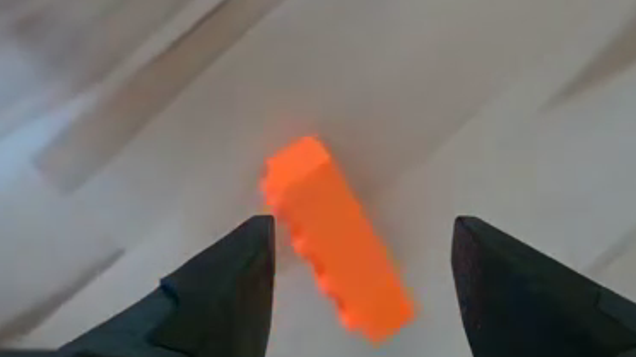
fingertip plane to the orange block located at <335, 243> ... 7cm
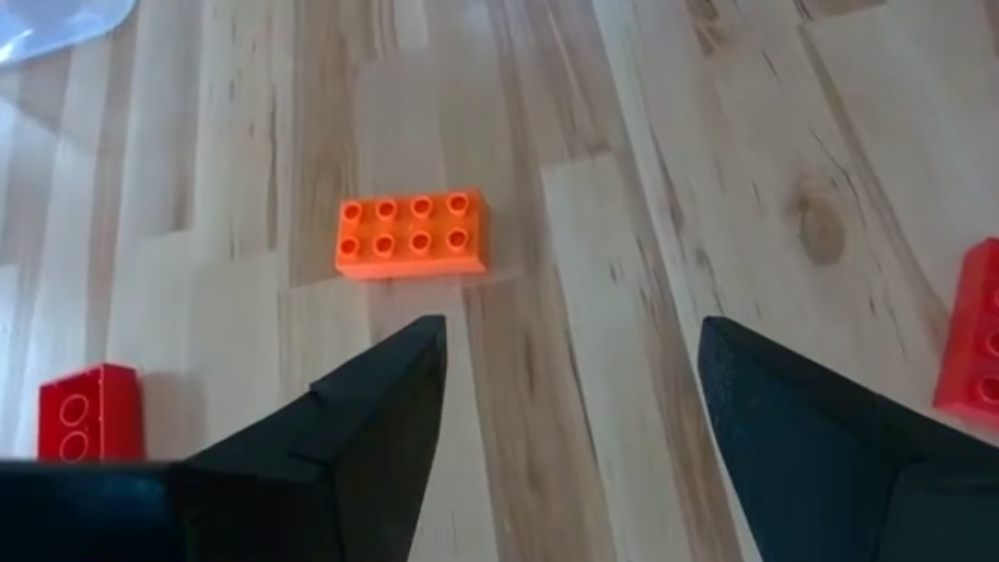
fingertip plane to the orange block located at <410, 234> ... 15cm
